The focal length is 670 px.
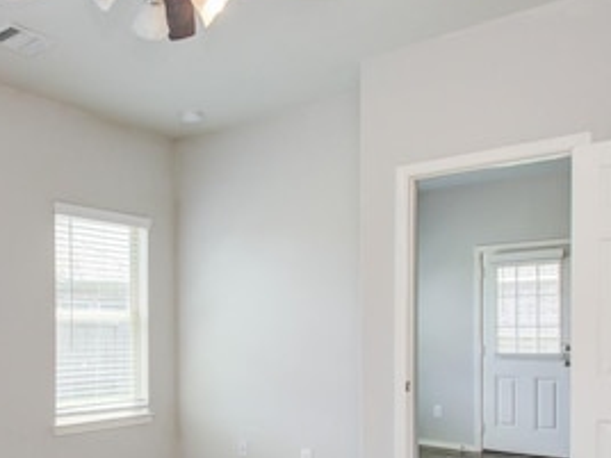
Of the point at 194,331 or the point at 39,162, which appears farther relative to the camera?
the point at 194,331

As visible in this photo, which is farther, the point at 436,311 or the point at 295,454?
the point at 436,311

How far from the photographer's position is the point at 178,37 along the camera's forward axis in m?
2.56

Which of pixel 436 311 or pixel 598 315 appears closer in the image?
pixel 598 315

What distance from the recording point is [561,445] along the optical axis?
6743 mm

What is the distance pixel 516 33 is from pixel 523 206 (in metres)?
3.65

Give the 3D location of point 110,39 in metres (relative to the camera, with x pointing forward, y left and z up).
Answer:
(3.57, 1.06, 1.01)

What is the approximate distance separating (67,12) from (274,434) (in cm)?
307

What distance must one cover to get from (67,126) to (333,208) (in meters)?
1.92

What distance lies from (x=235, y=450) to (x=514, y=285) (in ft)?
11.9

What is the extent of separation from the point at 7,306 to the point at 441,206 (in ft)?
16.3

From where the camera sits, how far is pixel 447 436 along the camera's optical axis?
7.30 meters

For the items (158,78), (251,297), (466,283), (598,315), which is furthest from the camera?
(466,283)

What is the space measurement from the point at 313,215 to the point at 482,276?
10.3 ft

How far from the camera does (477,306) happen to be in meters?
7.32

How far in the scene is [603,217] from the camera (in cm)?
340

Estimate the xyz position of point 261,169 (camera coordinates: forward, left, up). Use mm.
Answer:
(5033, 359, 422)

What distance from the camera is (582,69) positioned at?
11.9 feet

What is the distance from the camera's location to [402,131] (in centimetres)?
403

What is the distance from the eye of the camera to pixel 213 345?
508 centimetres

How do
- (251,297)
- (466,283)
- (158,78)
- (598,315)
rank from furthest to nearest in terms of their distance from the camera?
(466,283), (251,297), (158,78), (598,315)

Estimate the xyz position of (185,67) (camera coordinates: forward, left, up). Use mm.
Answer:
(4003, 726, 942)

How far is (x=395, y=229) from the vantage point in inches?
157
